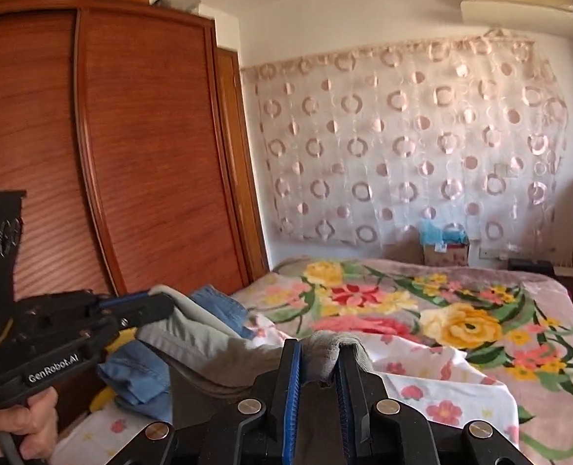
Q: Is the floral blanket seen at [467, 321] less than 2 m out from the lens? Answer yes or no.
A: yes
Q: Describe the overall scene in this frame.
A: A bedroom with a bed covered in floral fabric, a reddish-brown wardrobe on the left and a patterned curtain at the back. Black gripper jaws in the foreground are at a greyish piece of cloth, with blue fabric lying behind it. A hand and another black device are visible at the left edge.
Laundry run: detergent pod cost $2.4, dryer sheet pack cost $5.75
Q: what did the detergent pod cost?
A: The detergent pod cost $2.4.
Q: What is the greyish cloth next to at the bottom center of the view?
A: It is next to the black gripper jaws.
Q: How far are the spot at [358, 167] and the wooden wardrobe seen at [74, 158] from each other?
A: approx. 1.772 m
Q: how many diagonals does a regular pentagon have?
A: Five
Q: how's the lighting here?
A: Bright and fairly even
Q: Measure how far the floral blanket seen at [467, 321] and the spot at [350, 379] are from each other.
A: approx. 1.077 m
